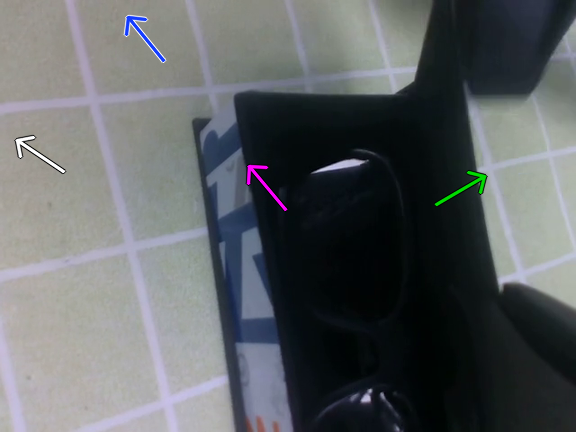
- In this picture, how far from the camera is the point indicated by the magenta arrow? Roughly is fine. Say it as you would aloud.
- Sixteen centimetres.
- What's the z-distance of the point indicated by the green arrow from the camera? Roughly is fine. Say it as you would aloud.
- Twenty-four centimetres.
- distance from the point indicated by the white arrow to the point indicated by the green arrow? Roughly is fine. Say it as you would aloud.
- Nineteen centimetres.
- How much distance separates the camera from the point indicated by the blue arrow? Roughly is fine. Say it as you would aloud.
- Nineteen centimetres.
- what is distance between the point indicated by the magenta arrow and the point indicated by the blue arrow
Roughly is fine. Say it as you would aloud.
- Eight centimetres.
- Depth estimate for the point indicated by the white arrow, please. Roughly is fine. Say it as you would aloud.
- Seventeen centimetres.
